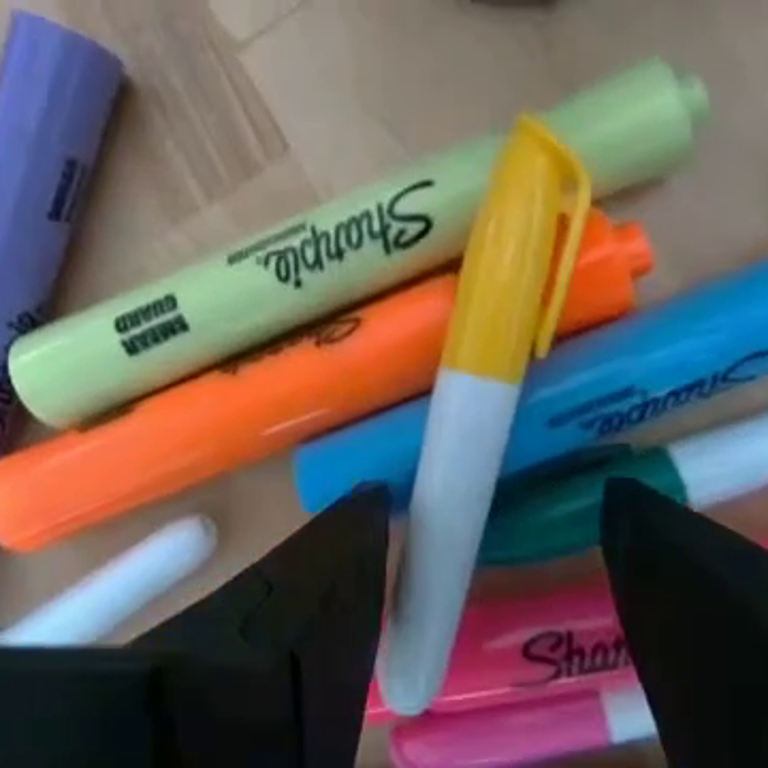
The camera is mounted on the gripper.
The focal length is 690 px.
### How far off is the yellow-capped white marker from the hand's fingertips?
2.3 centimetres.

